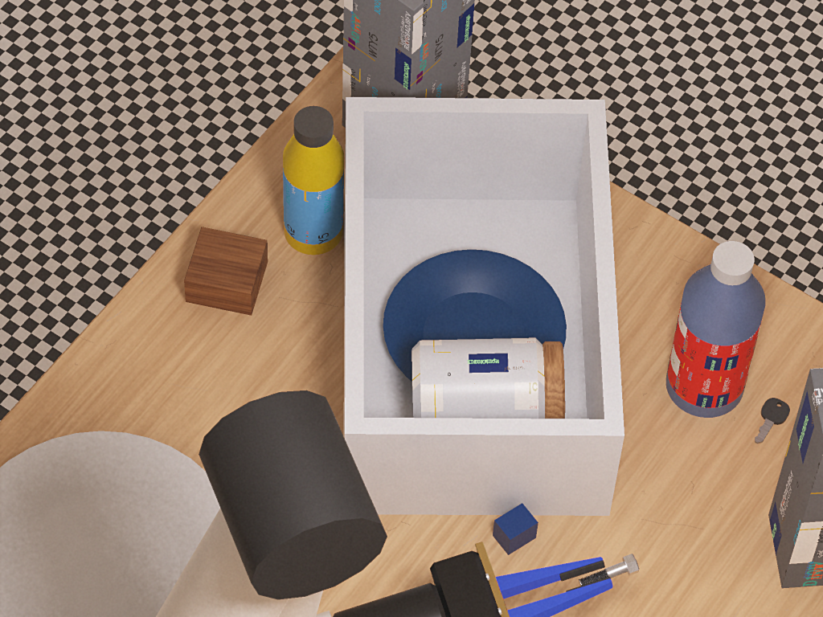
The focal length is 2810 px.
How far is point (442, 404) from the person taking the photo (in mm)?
2067

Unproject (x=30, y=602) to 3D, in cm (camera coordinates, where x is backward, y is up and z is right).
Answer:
(-205.3, -21.5, -27.9)

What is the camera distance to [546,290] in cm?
219.5

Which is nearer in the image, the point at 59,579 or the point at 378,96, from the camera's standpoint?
the point at 59,579

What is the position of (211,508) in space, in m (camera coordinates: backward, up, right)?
(-2.082, -0.149, -0.148)

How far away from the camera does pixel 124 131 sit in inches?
132.97

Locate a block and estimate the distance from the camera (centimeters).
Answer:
(226, 271), 218.1 centimeters

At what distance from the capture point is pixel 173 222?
10.852 feet

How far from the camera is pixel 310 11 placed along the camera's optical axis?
11.432 ft

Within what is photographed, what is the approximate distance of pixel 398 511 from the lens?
6.896ft

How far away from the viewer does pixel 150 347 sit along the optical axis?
2.18 m

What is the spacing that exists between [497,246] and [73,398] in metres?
0.36

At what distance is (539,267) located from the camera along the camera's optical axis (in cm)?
222.6

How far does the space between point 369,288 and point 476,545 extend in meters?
0.31

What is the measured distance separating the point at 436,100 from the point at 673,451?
326 mm

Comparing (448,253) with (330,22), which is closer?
(448,253)

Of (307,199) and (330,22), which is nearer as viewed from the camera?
(307,199)

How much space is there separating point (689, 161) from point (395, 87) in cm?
123.2
